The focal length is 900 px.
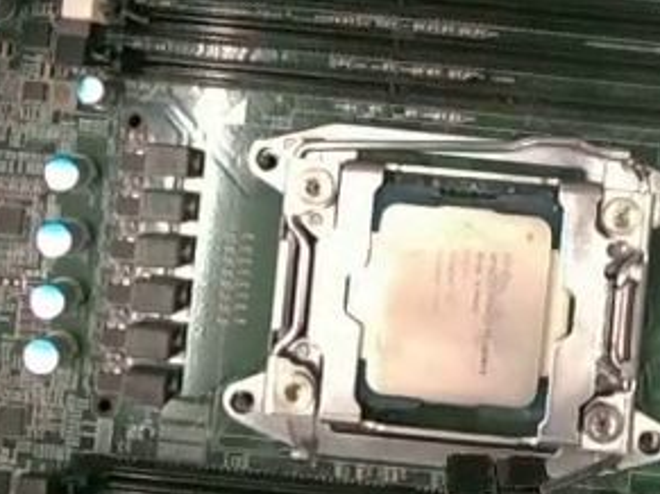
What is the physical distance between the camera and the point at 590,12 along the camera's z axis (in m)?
0.197

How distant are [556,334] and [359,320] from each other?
44 millimetres

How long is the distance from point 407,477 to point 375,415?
0.055ft

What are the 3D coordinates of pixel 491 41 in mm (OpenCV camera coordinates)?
(37, -47, 201)

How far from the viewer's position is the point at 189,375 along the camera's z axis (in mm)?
217

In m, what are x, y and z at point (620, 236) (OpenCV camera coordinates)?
(0.065, -0.002, 0.197)

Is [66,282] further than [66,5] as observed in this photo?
Yes

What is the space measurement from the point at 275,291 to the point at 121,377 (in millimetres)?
40

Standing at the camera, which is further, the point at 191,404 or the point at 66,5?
the point at 191,404

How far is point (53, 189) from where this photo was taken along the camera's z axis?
0.686 ft

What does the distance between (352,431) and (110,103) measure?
9.4cm

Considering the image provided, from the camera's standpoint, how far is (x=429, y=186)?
0.203 m

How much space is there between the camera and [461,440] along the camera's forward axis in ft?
0.672

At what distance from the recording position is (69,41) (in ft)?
0.644

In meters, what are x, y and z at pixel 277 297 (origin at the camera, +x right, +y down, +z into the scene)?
(-0.011, 0.011, 0.207)

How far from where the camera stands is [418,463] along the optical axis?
210mm

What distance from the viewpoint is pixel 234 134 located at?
0.211 m

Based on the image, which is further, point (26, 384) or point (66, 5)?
point (26, 384)

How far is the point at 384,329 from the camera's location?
203 mm

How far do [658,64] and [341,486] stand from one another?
12.1 cm

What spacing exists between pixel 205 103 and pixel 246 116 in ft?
0.033
